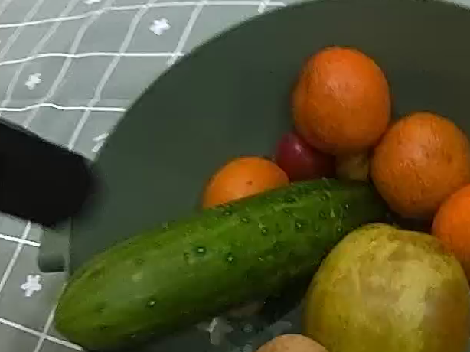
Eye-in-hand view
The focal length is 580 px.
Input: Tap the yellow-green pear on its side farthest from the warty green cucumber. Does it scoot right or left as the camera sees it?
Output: left
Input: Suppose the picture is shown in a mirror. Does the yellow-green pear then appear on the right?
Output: no
